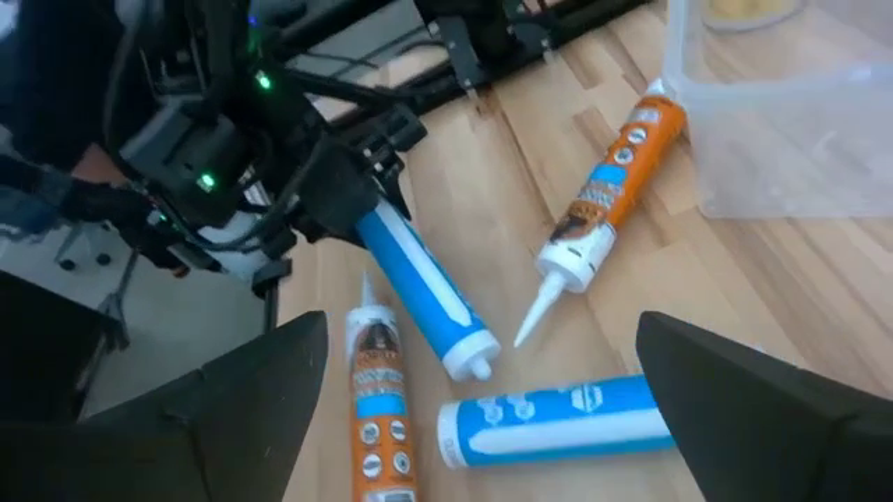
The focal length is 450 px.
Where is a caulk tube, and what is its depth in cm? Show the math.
Position in the image: (575, 251)
Edge pixels: (572, 204), (616, 231)
Apparent size = sqrt((616 - 572)^2 + (231 - 204)^2) = 52 px
Real size: about 4.2 cm
Depth = focal length * real size / apparent size = 450 * 4.2 / 52 = 36.3 cm
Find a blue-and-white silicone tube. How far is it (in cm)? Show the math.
Position in the image: (463, 342)
Edge pixels: (407, 310), (449, 279)
Apparent size = sqrt((449 - 407)^2 + (310 - 279)^2) = 52 px
Real size: about 4.1 cm
Depth = focal length * real size / apparent size = 450 * 4.1 / 52 = 35.5 cm
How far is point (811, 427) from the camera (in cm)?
6.2
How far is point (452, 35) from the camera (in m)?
0.639
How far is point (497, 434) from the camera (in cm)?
30.4
